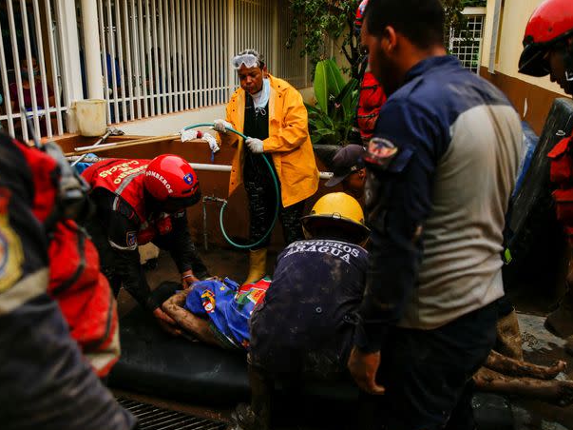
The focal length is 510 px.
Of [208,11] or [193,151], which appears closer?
[193,151]

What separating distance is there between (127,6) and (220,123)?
9.23ft

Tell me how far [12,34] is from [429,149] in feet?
15.1

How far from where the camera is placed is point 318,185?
5.01 meters

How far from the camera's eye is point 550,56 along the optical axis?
2309mm

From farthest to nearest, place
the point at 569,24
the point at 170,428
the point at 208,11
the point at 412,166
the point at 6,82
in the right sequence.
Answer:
the point at 208,11 → the point at 6,82 → the point at 170,428 → the point at 569,24 → the point at 412,166

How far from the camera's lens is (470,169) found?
5.15 ft

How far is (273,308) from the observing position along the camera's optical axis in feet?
8.04

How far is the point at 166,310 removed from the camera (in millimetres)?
3138

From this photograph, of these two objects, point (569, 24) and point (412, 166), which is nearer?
point (412, 166)

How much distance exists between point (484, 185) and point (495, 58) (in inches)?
469

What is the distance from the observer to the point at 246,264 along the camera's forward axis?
520 centimetres

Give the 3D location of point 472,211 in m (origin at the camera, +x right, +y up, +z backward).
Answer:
(0.59, 0.01, -1.62)

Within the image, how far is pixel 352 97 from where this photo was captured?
24.1ft

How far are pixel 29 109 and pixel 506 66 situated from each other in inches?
324

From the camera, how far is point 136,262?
130 inches

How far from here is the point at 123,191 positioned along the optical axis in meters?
3.19

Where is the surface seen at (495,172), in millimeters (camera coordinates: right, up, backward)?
(666, 135, -1628)

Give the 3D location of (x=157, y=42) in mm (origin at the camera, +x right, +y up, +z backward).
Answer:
(-1779, 2373, -6879)

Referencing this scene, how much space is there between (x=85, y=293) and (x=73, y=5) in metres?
5.05

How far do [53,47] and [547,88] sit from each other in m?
5.16

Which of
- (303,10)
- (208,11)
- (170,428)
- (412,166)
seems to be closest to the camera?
(412,166)
